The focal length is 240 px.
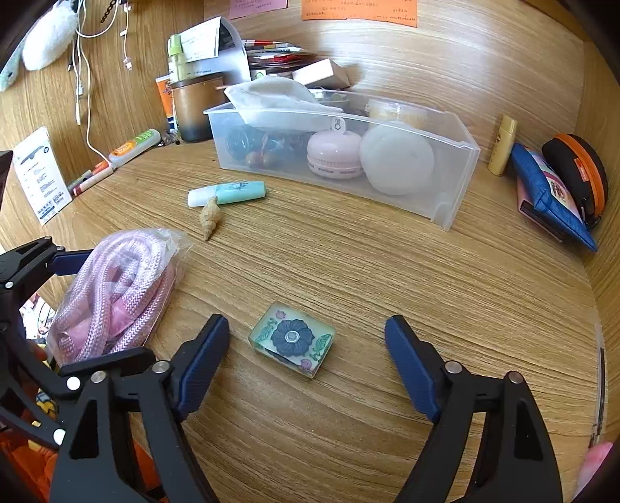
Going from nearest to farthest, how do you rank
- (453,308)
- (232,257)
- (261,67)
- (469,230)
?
(453,308) < (232,257) < (469,230) < (261,67)

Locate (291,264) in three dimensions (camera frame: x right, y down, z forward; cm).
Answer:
(-1.0, 0.4, 15.8)

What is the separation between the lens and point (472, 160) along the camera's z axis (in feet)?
0.431

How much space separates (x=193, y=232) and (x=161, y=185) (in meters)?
0.125

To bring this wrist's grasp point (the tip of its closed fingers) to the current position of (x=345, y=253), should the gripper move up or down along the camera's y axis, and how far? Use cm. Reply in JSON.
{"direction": "up", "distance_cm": 4.0}

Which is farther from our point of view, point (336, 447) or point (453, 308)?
point (453, 308)

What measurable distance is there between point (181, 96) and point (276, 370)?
39.5 cm

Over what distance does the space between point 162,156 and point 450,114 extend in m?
0.429

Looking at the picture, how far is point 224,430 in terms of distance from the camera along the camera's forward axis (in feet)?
0.281

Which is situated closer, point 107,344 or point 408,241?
point 107,344

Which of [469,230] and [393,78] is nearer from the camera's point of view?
[469,230]

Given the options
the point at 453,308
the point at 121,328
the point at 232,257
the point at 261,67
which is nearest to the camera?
the point at 121,328

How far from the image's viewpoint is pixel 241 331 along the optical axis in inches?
4.87

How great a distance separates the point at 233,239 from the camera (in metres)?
0.174

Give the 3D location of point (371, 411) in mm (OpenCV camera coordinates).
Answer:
(30, 72, 93)

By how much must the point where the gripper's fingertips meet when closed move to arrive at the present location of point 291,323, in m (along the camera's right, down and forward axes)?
(-0.008, -0.005, -0.017)

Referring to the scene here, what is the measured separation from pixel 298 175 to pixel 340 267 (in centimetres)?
11.4

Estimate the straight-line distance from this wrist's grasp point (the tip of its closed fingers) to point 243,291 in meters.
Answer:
0.044

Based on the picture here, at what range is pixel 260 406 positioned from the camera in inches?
3.77

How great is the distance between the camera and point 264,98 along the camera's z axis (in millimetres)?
178

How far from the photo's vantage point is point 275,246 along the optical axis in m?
0.169

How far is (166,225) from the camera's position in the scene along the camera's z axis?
0.620 ft

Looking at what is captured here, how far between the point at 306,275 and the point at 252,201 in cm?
9.8

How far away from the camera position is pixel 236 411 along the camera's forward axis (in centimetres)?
9.3

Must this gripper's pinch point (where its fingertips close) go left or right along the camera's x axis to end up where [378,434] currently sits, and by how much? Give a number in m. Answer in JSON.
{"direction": "right", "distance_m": 0.032}

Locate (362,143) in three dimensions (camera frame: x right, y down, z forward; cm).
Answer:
(4.5, -9.0, 17.0)

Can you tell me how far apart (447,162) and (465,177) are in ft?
0.059
